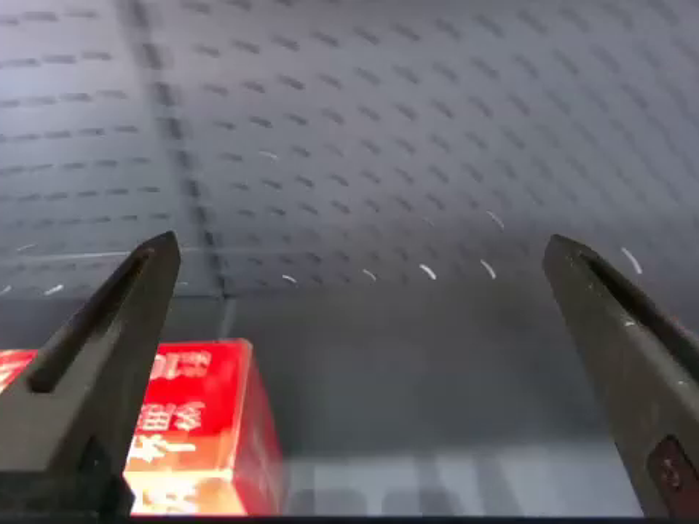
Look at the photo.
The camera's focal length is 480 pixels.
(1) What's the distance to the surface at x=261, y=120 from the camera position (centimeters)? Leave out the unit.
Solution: 35.4
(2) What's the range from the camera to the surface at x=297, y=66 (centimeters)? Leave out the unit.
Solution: 33.2
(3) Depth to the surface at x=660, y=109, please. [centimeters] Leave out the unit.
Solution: 35.5
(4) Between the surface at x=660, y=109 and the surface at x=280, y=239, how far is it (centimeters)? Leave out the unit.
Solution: 30.4
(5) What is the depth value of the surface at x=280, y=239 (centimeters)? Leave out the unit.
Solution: 41.8
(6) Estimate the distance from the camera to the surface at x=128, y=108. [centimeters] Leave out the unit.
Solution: 35.0
